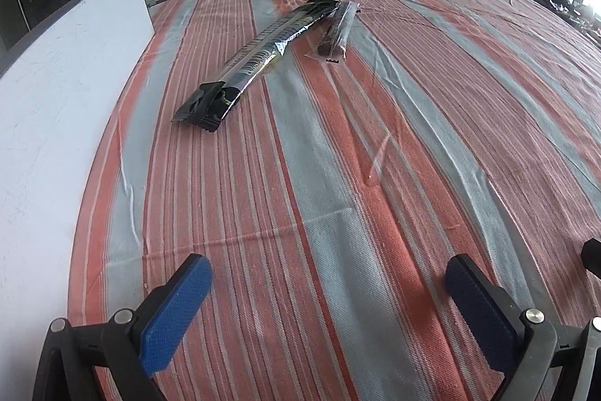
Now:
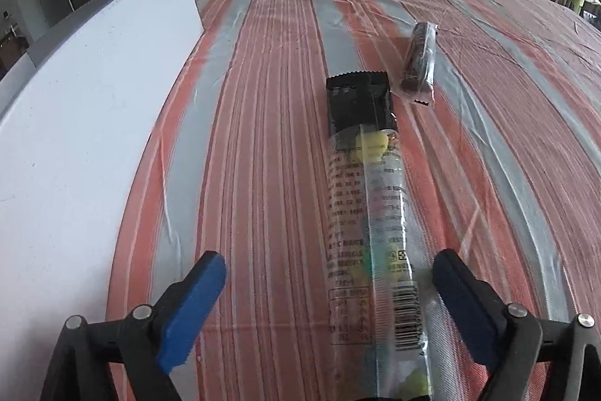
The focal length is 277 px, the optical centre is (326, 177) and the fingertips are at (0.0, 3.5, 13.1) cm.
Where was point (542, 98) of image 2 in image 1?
[460, 52]
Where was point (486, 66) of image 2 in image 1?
[405, 32]
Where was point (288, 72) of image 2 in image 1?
[225, 55]
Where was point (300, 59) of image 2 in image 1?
[236, 44]
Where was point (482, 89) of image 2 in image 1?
[398, 48]
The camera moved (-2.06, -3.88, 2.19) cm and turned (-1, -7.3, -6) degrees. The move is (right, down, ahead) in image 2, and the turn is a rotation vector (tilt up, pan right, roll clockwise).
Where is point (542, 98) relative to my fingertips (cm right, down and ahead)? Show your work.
In image 1: (460, 52)
Lens distortion: noticeable, but triangulation still works here
Without the rotation = (460, 52) rotated by (1, 7.3, 6) degrees = (522, 54)
Parallax in y = 54 − 98 = -44 px
Pixels from centre = 54 − 177 = -123 px
Depth = (focal length × move down − pixels from centre × move ahead) ÷ parallax = (277 × (-3.88) − (-123) × 2.19) ÷ (-44) = (-1074.76 − (-269.37)) ÷ (-44) = -805.39 ÷ (-44) = 18.3 cm
Right of the camera ≈ 19.1 cm
Down from the camera ≈ -7.0 cm
Offset = (right, down, depth) − fingertips = (19.1, -7.0, 18.3) − (0.0, 3.5, 13.1) = (19.1, -10.5, 5.2) cm
Between the fingers? no
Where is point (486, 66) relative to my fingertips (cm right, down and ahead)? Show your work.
In image 1: (405, 32)
Lens distortion: noticeable, but triangulation still works here
Without the rotation = (405, 32) rotated by (1, 7.3, 6) degrees = (462, 30)
Parallax in y = 30 − 66 = -36 px
Pixels from centre = 30 − 177 = -147 px
Depth = (focal length × move down − pixels from centre × move ahead) ÷ parallax = (277 × (-3.88) − (-147) × 2.19) ÷ (-36) = (-1074.76 − (-321.93)) ÷ (-36) = -752.83 ÷ (-36) = 20.9 cm
Right of the camera ≈ 14.8 cm
Down from the camera ≈ -10.2 cm
Offset = (right, down, depth) − fingertips = (14.8, -10.2, 20.9) − (0.0, 3.5, 13.1) = (14.8, -13.7, 7.8) cm
Between the fingers? no
